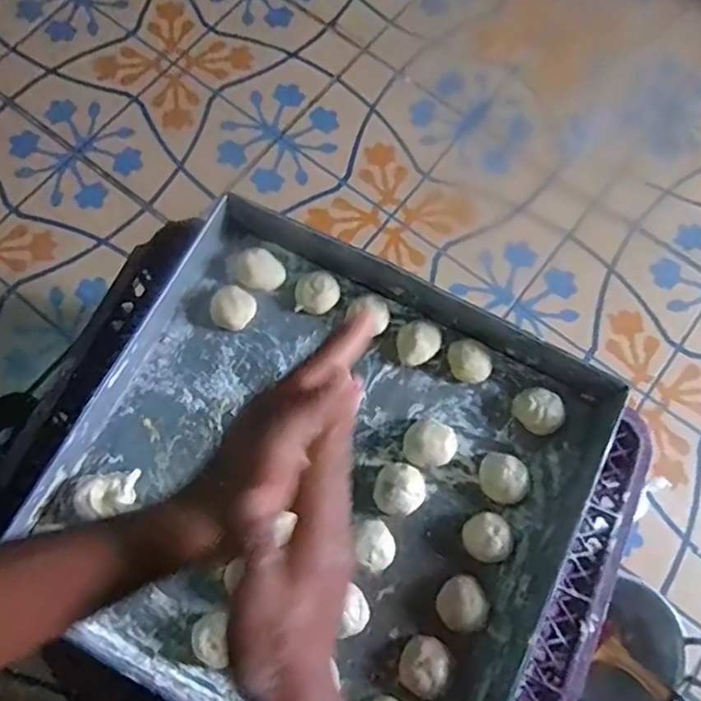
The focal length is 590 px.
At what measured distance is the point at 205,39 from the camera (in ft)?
3.57

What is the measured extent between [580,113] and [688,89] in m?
0.20

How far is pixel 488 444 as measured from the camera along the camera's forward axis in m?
0.62

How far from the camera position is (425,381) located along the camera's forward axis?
634 millimetres

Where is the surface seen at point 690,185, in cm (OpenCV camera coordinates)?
(57.9, -27.8, 109.1)

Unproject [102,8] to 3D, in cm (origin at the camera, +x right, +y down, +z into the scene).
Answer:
(-45.2, -61.3, 107.2)

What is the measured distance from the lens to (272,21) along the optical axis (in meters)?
1.13

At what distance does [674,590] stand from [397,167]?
0.79 m

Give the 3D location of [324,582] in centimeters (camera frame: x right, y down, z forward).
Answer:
(-1.4, 11.9, 29.3)

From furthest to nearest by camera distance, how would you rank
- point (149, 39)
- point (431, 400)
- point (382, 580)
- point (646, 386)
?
point (149, 39)
point (646, 386)
point (431, 400)
point (382, 580)

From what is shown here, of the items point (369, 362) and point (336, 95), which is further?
point (336, 95)

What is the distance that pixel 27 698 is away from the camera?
73.6 cm

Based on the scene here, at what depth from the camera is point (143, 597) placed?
525mm

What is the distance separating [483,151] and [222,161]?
1.544 feet

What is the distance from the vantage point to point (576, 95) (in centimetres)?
117.4

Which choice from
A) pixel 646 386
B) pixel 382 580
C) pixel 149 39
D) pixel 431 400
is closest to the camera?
pixel 382 580

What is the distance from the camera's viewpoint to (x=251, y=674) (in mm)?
271

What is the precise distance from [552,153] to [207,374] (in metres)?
0.81

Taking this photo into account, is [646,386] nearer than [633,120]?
Yes

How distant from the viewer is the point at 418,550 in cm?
56.9

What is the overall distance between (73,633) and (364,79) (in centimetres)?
98.7

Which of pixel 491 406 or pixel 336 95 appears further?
pixel 336 95

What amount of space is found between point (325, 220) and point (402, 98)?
29.7 centimetres
